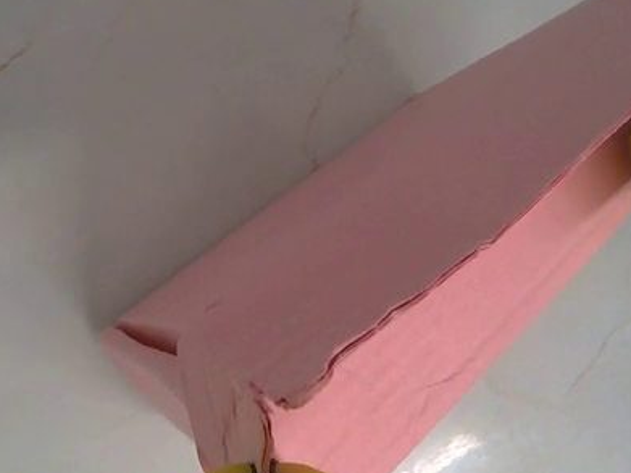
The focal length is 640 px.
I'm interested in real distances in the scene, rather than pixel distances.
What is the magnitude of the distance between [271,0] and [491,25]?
0.098 meters

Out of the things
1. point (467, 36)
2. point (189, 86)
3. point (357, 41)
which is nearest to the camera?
point (189, 86)

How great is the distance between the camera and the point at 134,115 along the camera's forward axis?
213mm

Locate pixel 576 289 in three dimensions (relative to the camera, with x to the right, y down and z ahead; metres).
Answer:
(0.113, 0.023, 0.286)

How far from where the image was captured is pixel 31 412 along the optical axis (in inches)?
7.56

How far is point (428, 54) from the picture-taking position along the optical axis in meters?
0.263

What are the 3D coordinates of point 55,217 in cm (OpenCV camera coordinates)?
(-8.4, -0.6, 20.0)

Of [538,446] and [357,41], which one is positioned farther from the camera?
[538,446]

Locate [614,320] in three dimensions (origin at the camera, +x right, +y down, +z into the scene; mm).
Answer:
(133, 38, 294)

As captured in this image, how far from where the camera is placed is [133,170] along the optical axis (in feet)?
0.693

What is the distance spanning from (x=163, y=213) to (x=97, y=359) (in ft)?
0.175

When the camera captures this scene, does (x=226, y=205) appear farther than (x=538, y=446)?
No

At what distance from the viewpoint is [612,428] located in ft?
0.950

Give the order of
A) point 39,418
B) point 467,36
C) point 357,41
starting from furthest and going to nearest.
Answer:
point 467,36 > point 357,41 > point 39,418

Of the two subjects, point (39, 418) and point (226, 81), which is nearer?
point (39, 418)

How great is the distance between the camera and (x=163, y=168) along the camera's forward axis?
21.5cm

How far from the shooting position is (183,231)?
0.712 feet

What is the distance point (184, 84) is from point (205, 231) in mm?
52

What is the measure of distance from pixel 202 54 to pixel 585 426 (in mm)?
223

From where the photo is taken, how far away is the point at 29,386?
0.192 m

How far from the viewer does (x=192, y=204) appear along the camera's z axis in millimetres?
219

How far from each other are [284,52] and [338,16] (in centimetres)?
2.7
